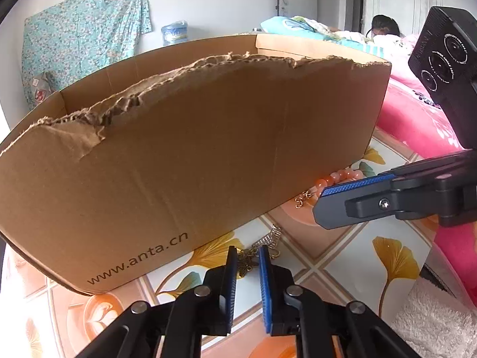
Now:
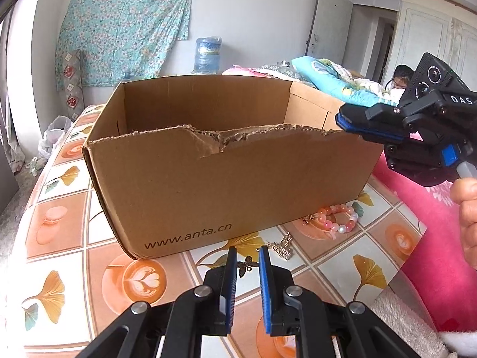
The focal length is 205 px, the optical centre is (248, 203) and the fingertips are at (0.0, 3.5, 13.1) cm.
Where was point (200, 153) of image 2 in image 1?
[76, 153]
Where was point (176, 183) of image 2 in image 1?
[72, 204]
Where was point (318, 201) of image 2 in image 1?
[312, 171]
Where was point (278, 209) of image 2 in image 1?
[253, 195]
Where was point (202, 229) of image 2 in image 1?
[148, 249]
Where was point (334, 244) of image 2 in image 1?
[344, 228]
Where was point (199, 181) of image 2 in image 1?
[100, 192]
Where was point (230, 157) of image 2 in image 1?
[128, 142]
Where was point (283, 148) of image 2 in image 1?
[224, 103]
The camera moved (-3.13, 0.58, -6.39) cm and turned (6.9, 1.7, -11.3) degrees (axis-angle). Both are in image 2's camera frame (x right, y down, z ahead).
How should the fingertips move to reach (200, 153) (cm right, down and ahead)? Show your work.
In image 1: (76, 153)
Lens distortion: too large to triangulate
Depth ≈ 11.8 cm
Right of the camera = (x - centre x) * depth / focal length = (200 - 248) * 11.8 / 205 = -2.8 cm
Down from the camera = (y - centre y) * depth / focal length = (153 - 203) * 11.8 / 205 = -2.9 cm
Offset = (right, down, depth) - fingertips = (-2.8, -2.9, 11.8) - (0.0, 3.5, 13.1) = (-2.8, -6.4, -1.3) cm
If I closed now, would that point be between the fingertips? no
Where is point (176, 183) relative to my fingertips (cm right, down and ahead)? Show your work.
In image 1: (72, 204)
Lens distortion: too large to triangulate
Depth ≈ 12.6 cm
Right of the camera ≈ -4.6 cm
Down from the camera ≈ -1.3 cm
Offset = (right, down, depth) - fingertips = (-4.6, -1.3, 12.6) - (0.0, 3.5, 13.1) = (-4.6, -4.8, -0.5) cm
If I closed now, would that point be between the fingertips? no
